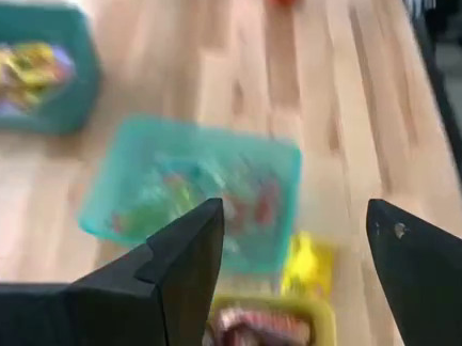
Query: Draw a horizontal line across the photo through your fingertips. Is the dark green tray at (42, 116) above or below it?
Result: In the photo, the dark green tray at (42, 116) is above the fingertips.
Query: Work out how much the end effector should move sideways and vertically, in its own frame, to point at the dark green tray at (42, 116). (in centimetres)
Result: Go 24.8 centimetres to the left and 2.8 centimetres down.
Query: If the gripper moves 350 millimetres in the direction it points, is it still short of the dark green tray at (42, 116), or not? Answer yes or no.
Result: no
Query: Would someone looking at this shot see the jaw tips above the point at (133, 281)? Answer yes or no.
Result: Yes.
